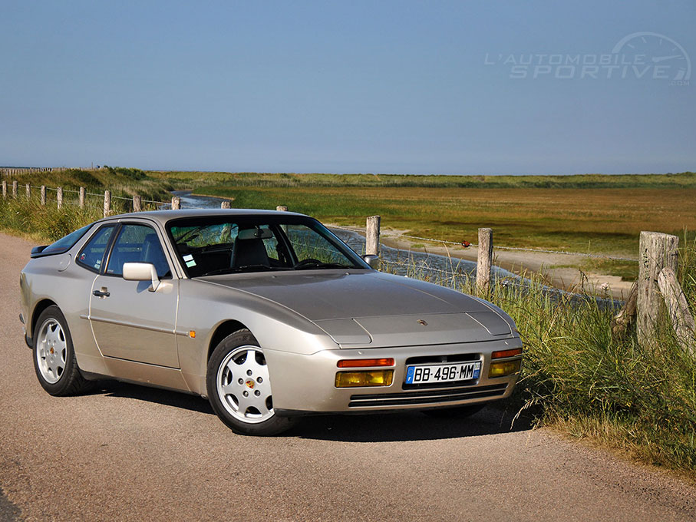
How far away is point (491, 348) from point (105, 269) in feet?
9.99

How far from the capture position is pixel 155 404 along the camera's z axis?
6.67 metres

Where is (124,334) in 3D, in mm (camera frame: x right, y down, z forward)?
(-1600, 525, 6369)

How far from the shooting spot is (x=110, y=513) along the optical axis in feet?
14.1

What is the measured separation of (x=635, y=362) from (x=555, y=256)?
78.8 ft

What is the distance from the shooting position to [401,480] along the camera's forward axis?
4.91m

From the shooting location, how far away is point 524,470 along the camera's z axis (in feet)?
17.2

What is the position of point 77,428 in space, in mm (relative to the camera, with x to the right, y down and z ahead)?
(-1801, 1118, 5919)

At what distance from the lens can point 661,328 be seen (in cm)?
673

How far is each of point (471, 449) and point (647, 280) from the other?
2.26 meters

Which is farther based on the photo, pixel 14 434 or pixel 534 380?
pixel 534 380

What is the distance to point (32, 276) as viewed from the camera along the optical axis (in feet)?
24.3

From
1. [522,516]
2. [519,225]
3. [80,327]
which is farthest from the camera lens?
[519,225]

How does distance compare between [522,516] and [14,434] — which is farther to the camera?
[14,434]

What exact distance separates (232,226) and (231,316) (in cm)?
140

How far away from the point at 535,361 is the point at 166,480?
11.0 ft

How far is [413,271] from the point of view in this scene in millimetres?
11331

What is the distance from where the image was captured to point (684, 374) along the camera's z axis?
19.2ft

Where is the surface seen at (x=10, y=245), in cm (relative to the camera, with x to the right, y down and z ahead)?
(-801, -37, 2104)

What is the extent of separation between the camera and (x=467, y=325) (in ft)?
18.6

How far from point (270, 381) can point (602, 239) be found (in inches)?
1376

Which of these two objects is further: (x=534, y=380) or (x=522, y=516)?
(x=534, y=380)

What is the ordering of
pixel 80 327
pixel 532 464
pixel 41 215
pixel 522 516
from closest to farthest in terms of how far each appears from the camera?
pixel 522 516
pixel 532 464
pixel 80 327
pixel 41 215
